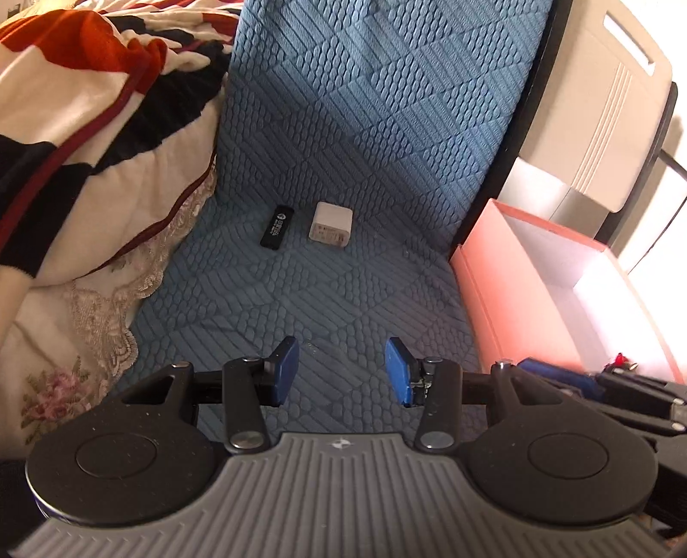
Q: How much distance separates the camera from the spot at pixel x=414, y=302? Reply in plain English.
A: Relative to the camera, the spot at pixel x=414, y=302 sits at a depth of 378 millimetres.
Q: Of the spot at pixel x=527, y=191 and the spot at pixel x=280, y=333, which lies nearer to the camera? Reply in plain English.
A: Of the spot at pixel x=527, y=191 and the spot at pixel x=280, y=333, the lower depth value goes to the spot at pixel x=280, y=333.
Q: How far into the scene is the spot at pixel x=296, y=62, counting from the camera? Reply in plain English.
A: The distance from the camera to the spot at pixel x=296, y=62 is 313 millimetres.
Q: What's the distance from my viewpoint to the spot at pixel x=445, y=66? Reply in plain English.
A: Seen from the camera, the spot at pixel x=445, y=66 lies at a depth of 309 millimetres.
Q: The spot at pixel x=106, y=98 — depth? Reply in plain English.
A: Seen from the camera, the spot at pixel x=106, y=98 lies at a depth of 177 millimetres.
